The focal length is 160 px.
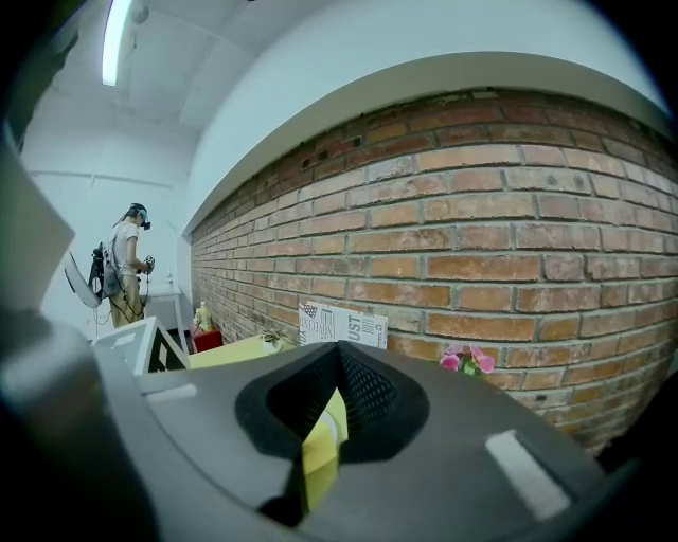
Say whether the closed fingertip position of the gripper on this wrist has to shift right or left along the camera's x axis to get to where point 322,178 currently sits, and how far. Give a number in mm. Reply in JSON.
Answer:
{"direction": "left", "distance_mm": 42}

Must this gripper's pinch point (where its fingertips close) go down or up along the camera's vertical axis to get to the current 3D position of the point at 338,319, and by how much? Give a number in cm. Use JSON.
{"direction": "down", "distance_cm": 6.5}

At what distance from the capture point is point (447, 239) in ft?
0.910

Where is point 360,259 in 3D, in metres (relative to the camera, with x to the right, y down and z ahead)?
(0.053, -0.019, 0.381)

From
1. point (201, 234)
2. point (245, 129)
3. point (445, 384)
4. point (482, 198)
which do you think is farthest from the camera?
point (201, 234)

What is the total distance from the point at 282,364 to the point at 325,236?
393 millimetres

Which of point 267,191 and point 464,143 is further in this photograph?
point 267,191

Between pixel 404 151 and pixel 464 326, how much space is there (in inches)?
15.84

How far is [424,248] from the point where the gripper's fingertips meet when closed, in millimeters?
282

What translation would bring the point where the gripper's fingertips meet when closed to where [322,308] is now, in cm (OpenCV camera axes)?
(-3.3, 4.8, 28.1)

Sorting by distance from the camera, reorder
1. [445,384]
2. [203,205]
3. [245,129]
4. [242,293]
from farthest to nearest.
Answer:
1. [203,205]
2. [242,293]
3. [245,129]
4. [445,384]

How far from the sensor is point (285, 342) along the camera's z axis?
1.762 ft

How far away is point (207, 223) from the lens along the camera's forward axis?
1.173 metres

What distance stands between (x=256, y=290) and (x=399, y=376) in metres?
0.698

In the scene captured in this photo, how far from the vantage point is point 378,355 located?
8.9 centimetres

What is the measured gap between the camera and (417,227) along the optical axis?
0.308m

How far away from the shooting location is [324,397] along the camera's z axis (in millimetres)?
88

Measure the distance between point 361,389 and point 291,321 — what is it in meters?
0.494

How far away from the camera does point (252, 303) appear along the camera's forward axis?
26.56 inches

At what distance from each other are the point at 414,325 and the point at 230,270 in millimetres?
943

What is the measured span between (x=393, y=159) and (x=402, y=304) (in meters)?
0.337

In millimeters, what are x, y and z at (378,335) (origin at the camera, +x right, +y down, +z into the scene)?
(78, 131, 293)

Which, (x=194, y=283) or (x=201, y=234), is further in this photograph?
(x=194, y=283)

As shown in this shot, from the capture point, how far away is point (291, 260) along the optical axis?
515mm

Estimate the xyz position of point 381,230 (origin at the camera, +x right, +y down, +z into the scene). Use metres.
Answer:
(0.098, -0.086, 0.353)

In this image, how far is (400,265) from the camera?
33.0 centimetres

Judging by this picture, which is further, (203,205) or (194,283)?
(194,283)
